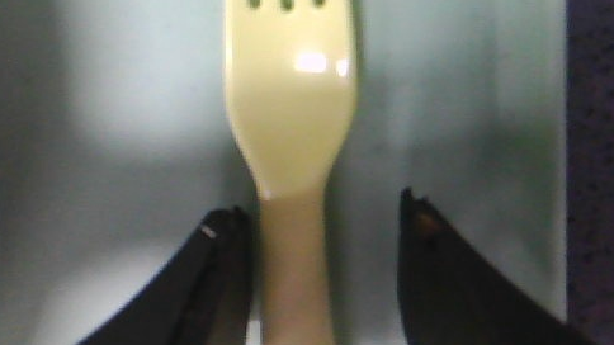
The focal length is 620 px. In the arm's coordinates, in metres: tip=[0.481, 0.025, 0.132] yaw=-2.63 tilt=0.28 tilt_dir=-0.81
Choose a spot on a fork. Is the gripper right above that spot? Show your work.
Fork: at (288, 86)
Going straight down, the gripper lands at: (325, 247)
Gap right in the picture ≈ -0.006 m
Gap up in the picture ≈ 0.031 m
Picture right, in the arm's axes = (cos(yaw), sin(yaw)) = (cos(-2.63), sin(-2.63)) = (-0.872, -0.490)
Picture up, in the arm's axes = (-sin(yaw), cos(yaw)) = (0.490, -0.872)
Move = gap right × picture right + gap up × picture up = -0.006 × (-0.872, -0.490) + 0.031 × (0.490, -0.872) = (0.020, -0.024) m
New position = tip + move = (0.481, 0.025) + (0.020, -0.024) = (0.501, 0.001) m
Length of the move = √(0.020² + (-0.024)²) = 0.031 m
Lined up (within 0.02 m)? 0.031 ≥ 0.02, so no
